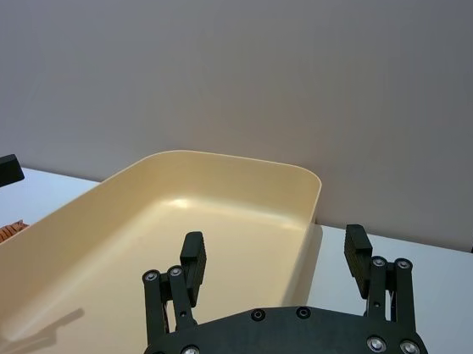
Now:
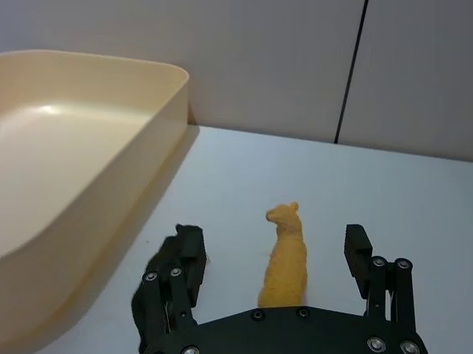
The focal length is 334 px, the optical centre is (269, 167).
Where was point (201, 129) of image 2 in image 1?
[323, 228]
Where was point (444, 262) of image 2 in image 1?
out of view
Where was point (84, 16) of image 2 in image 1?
[223, 120]
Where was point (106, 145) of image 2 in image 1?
[235, 245]
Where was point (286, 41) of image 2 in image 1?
[425, 147]
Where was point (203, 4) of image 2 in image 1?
[340, 112]
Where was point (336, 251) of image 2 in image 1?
out of view
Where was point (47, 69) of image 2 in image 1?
[182, 166]
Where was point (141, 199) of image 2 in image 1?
hidden
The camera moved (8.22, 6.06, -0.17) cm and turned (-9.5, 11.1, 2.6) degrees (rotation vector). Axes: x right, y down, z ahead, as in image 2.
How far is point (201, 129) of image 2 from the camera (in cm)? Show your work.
Match in image 1: (323, 228)
Lens distortion: small
With the camera's turn undone = (323, 228) rotated by (9.5, -11.1, -2.6) degrees = (259, 170)
Disparity in x = 259 − 201 = 58 px
Pixels from centre = 259 − 269 = -10 px
Depth = (focal length × move right − pixels from centre × move ahead) ÷ disparity = (334 × 8.22 − (-10) × (-0.17)) ÷ 58 = (2745.48 − 1.7) ÷ 58 = 2743.78 ÷ 58 = 47.3 cm
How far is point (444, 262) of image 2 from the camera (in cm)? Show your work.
Match in image 1: out of view, so can't triangulate
Estimated depth ≈ 31.3 cm
